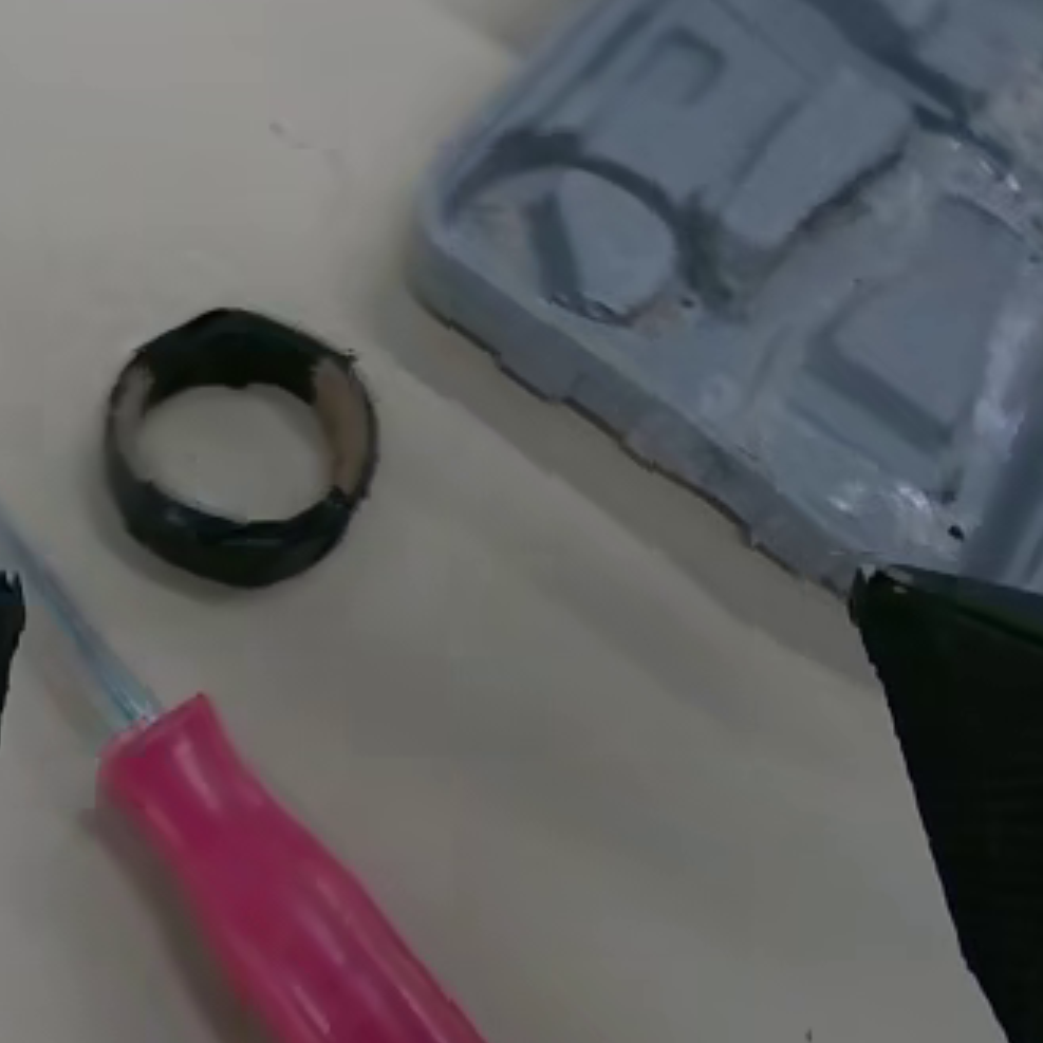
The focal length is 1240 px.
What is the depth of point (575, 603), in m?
0.191
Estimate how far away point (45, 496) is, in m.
0.189
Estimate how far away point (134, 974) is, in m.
0.158
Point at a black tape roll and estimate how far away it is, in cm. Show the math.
Location: (233, 347)
Endpoints: (114, 387), (355, 507)
Size in pixels = √((355 − 114)² + (507 − 387)²) = 269 px
True size ≈ 4.0 cm
Distance = focal length × true size ÷ size in pixels = 1240 × 4.0 ÷ 269 = 18.4 cm
